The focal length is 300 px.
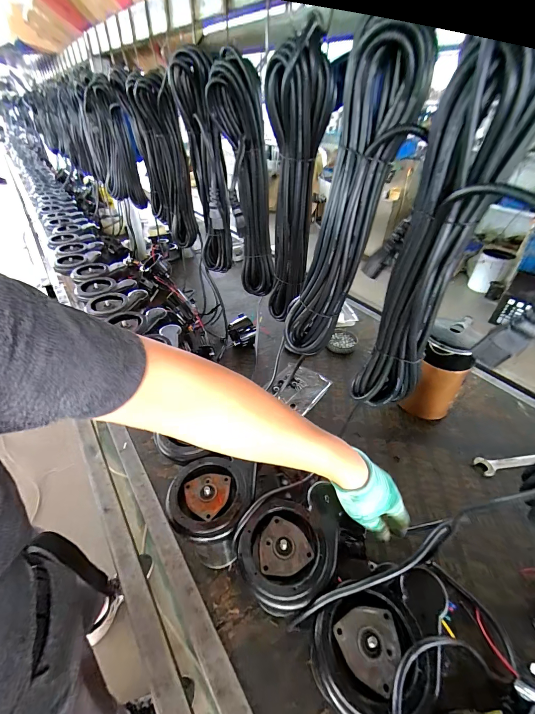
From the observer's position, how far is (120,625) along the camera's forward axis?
98.4 cm

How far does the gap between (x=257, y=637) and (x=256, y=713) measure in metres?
0.07

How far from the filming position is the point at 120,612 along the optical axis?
1004mm

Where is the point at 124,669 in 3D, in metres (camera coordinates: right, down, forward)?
(-0.435, 0.947, 0.909)

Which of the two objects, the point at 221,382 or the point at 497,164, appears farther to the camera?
the point at 221,382

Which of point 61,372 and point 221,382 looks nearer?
point 61,372

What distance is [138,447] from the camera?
0.69 metres

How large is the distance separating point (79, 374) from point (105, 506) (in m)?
0.48

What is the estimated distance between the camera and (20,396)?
220mm

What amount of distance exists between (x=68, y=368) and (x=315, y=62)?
1.228 feet

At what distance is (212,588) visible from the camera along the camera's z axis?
495 millimetres

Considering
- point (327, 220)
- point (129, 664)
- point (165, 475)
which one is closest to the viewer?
point (327, 220)

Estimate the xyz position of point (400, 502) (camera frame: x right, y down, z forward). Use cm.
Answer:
(18.1, 19.7, 40.8)

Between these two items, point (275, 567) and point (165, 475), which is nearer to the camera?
point (275, 567)

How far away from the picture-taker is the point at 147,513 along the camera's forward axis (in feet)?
1.92

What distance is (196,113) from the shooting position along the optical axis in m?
0.46

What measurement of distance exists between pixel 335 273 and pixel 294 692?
56.1cm

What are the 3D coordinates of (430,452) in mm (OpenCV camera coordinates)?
(376, 219, 690)

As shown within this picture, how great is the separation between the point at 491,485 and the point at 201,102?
2.933 feet

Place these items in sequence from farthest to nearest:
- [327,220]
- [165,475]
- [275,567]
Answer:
[165,475]
[275,567]
[327,220]

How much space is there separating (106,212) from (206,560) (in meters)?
1.99

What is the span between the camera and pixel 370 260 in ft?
1.08

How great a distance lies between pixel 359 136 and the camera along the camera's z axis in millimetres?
288
